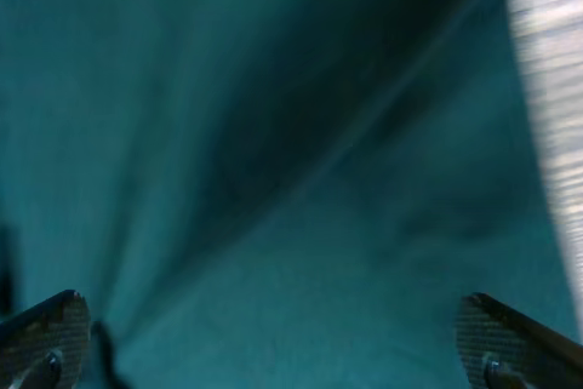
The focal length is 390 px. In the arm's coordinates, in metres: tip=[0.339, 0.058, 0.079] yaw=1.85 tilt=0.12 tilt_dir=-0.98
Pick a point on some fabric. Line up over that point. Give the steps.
Fabric: pixel (209, 135)
Spot straight below the gripper: (294, 163)
Gap right in the image ≈ -0.037 m
Gap up in the image ≈ 0.010 m
Image right, in the arm's axes = (cos(yaw), sin(yaw)) = (cos(1.85), sin(1.85)) = (-0.276, 0.961)
Image up, in the arm's axes = (-sin(yaw), cos(yaw)) = (-0.961, -0.276)
Move = gap right * image right + gap up * image up = -0.037 * (-0.276, 0.961) + 0.010 * (-0.961, -0.276) = (0.001, -0.038) m
New position = tip + move = (0.339, 0.058) + (0.001, -0.038) = (0.340, 0.020) m
Distance to move = sqrt(0.001^2 + (-0.038)^2) = 0.038 m
Lined up already (within 0.02 m)? 0.038 >= 0.02, so no
